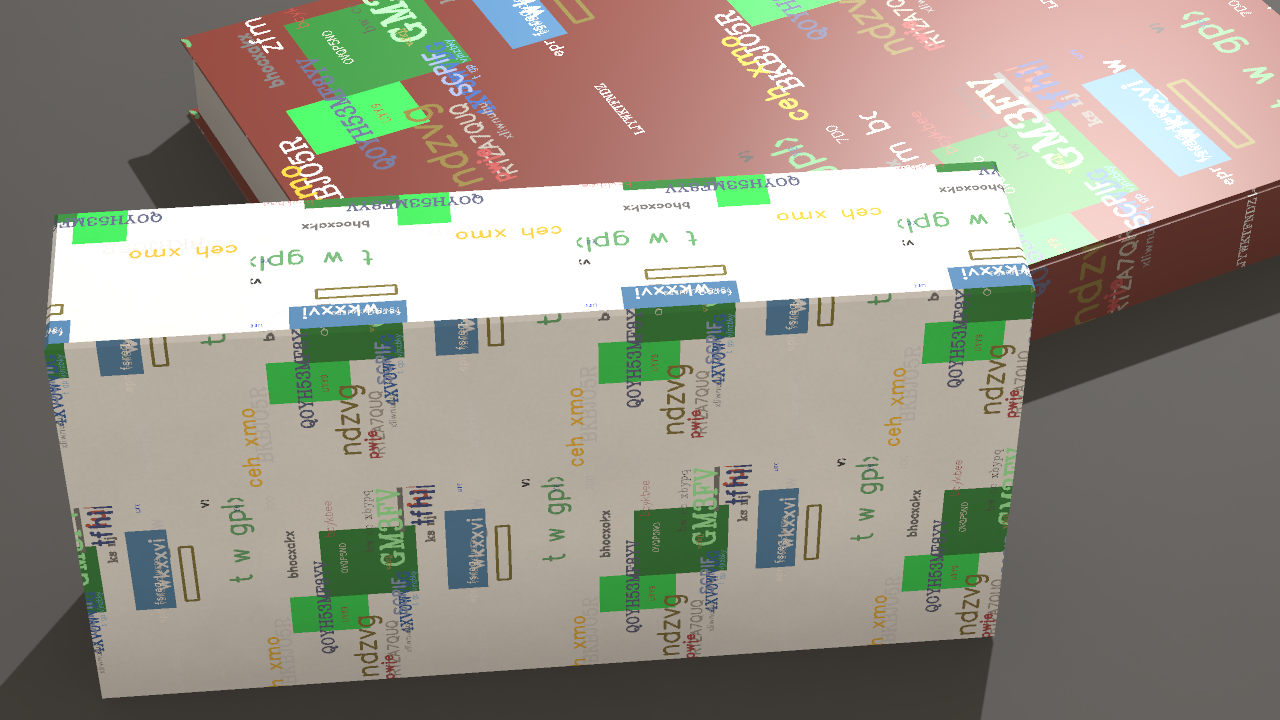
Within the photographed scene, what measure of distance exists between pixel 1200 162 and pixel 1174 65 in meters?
0.038

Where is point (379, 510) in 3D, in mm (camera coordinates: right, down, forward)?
(-48, 28, 552)

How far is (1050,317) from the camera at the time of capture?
0.659m

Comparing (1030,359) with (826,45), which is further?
(826,45)

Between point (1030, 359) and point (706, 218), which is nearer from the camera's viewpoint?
point (706, 218)

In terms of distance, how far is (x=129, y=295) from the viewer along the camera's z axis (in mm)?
529

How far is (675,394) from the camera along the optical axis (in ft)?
1.774

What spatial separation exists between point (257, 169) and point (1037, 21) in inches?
7.46

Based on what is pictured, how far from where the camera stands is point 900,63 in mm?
702

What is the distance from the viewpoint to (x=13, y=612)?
0.596m

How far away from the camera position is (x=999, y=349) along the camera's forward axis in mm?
541

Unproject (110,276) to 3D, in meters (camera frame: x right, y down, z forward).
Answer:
(-0.095, -0.015, 0.533)

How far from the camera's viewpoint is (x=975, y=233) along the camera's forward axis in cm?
54.4

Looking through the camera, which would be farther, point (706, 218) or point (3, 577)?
point (3, 577)

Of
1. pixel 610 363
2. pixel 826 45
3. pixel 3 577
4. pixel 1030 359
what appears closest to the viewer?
pixel 610 363

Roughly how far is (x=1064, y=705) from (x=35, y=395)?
23.1 centimetres

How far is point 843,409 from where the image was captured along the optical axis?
1.795ft

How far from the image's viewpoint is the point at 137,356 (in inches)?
20.56

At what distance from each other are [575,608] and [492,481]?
0.038 meters

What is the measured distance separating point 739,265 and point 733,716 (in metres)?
0.095

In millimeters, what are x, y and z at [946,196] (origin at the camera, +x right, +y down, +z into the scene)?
(57, -30, 552)

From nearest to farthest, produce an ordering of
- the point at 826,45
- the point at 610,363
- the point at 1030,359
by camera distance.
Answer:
the point at 610,363 → the point at 1030,359 → the point at 826,45

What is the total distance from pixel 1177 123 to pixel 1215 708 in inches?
6.39
